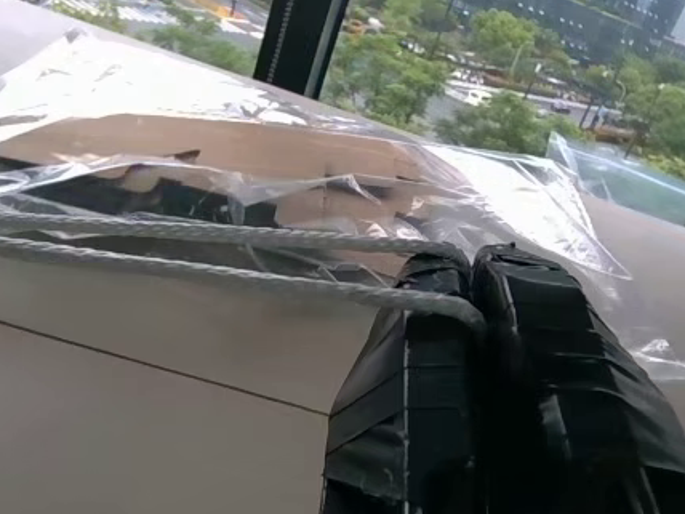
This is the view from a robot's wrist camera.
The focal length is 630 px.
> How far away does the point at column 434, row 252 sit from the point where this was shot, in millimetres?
Approximately 96 millimetres.
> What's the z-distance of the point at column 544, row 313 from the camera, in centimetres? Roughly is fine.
I'd say 7 centimetres.
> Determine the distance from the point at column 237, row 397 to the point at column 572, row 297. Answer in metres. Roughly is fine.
That's roughly 0.16 metres.
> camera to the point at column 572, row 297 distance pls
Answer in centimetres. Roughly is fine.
The depth is 7 centimetres.
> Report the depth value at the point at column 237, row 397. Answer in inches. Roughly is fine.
Roughly 9 inches from the viewpoint.
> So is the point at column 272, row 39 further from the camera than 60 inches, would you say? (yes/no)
No
